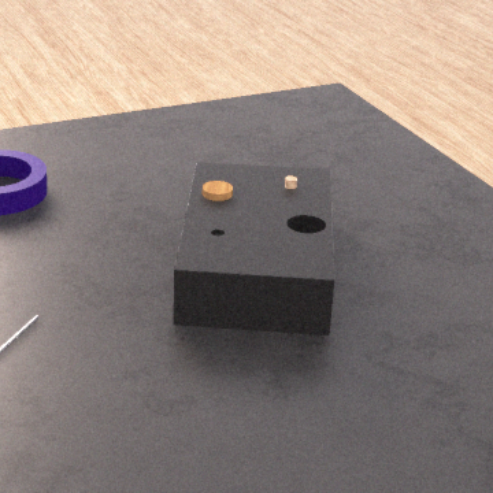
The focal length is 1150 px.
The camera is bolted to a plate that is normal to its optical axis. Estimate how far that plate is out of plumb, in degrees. about 29°
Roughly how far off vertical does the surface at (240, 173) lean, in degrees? about 90°
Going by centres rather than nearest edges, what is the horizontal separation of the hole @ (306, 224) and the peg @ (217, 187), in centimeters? about 9.6 cm
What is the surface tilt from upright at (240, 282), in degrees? about 0°
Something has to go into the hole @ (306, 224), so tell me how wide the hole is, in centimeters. about 3.4 cm
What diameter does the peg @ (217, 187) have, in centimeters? about 2.8 cm
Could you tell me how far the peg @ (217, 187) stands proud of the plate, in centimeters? about 0.7 cm
